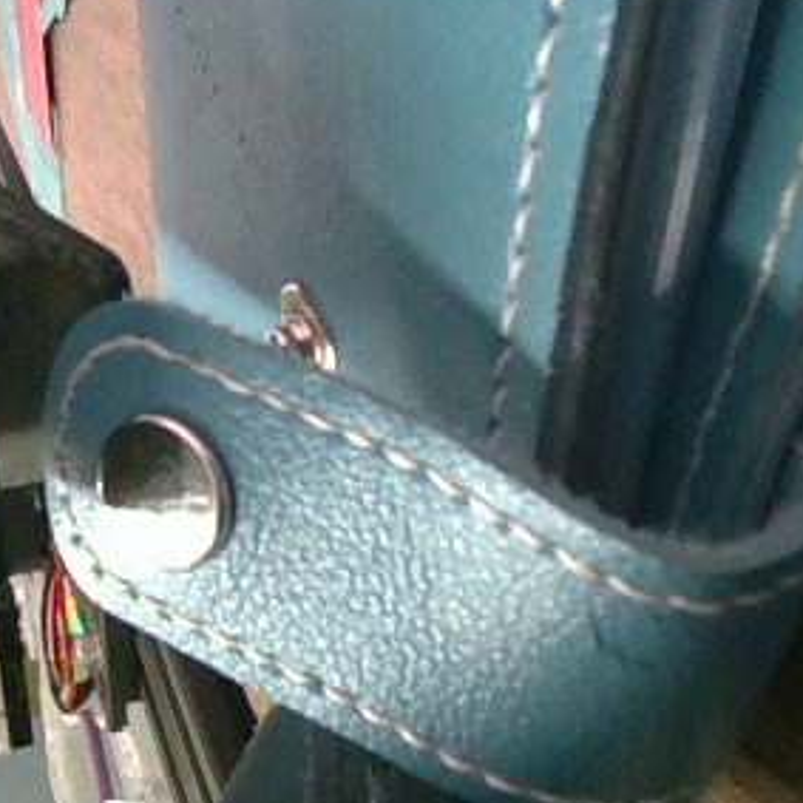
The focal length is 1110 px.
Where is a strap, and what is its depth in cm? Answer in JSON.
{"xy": [563, 665], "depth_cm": 5.7}
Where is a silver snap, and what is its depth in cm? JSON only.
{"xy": [165, 495], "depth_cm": 6.7}
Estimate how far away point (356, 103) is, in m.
0.076
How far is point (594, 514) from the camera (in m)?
0.054
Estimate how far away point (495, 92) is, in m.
0.058
